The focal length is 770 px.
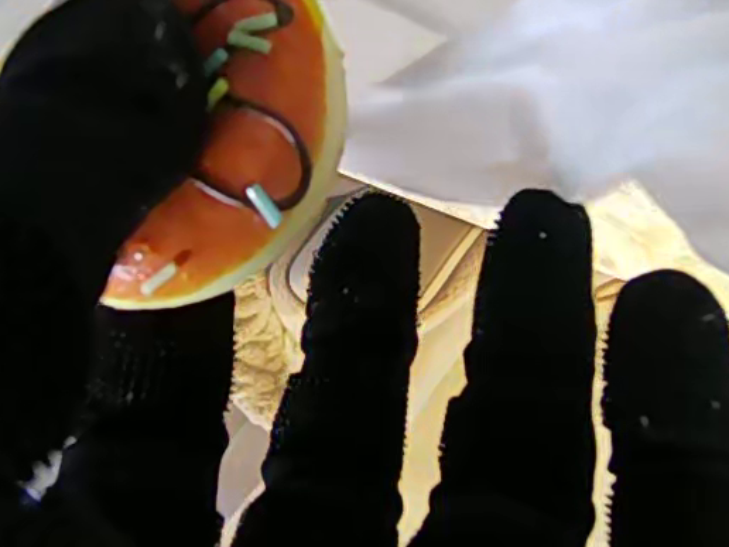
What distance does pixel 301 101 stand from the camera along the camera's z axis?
101 millimetres

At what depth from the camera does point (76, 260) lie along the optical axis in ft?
0.208

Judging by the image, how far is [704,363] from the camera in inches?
4.71

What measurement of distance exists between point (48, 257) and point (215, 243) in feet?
0.131

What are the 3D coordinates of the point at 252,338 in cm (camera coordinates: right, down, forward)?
(-7.8, 4.4, 52.4)

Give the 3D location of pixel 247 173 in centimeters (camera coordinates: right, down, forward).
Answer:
(-1.5, -1.3, 9.8)

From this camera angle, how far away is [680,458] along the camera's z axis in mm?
116

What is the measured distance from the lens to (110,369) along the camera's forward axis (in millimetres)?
121

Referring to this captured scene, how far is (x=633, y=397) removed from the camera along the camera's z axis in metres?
0.120

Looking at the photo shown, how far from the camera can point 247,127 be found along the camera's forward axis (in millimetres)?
97

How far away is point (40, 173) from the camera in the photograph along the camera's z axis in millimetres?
64
